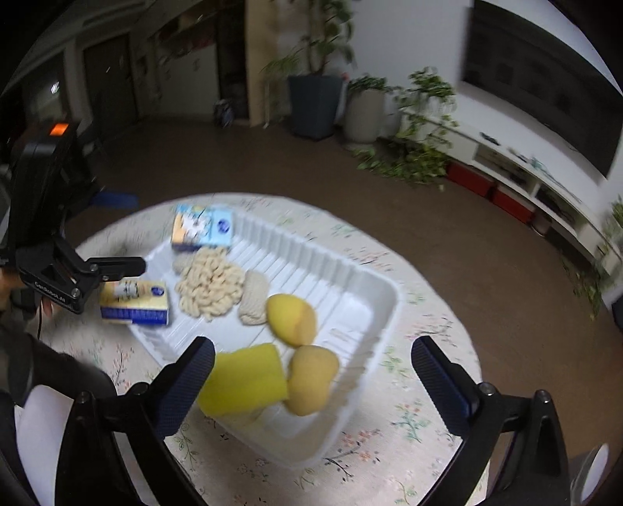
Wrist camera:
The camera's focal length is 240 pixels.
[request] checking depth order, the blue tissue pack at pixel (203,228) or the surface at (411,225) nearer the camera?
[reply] blue tissue pack at pixel (203,228)
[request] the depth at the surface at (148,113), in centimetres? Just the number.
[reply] 283.8
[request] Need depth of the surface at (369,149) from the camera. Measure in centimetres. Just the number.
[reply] 146.6
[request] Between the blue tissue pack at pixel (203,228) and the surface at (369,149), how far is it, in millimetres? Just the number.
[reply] 1529
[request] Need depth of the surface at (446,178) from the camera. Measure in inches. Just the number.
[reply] 56.1
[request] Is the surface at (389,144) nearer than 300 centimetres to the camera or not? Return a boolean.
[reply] True
